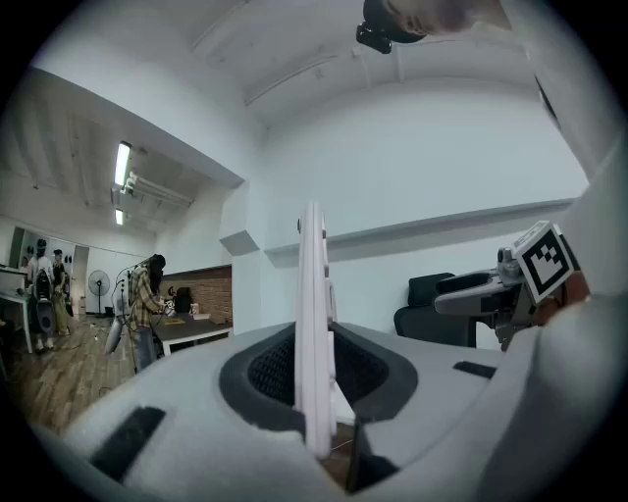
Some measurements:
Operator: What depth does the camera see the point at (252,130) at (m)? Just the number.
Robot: 1.38
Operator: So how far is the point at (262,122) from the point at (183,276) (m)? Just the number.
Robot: 3.06
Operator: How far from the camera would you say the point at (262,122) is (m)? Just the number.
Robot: 1.52
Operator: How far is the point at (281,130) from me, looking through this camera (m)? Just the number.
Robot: 1.47
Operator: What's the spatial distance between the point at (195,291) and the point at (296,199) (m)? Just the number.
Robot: 2.35
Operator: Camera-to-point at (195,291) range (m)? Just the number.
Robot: 2.06
